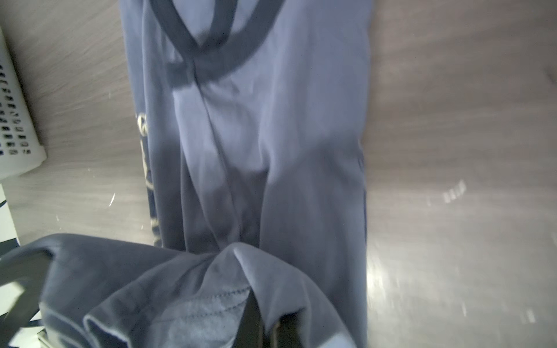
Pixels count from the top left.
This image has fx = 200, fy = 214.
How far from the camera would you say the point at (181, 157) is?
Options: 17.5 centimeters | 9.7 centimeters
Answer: 17.5 centimeters
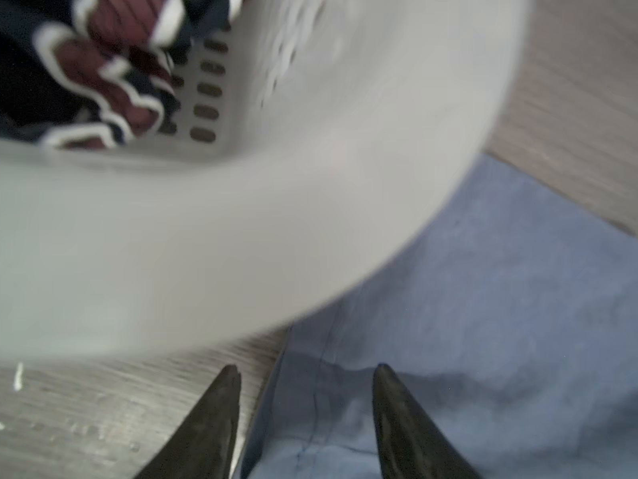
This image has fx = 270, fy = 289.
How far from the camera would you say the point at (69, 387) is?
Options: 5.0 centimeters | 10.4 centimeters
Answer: 10.4 centimeters
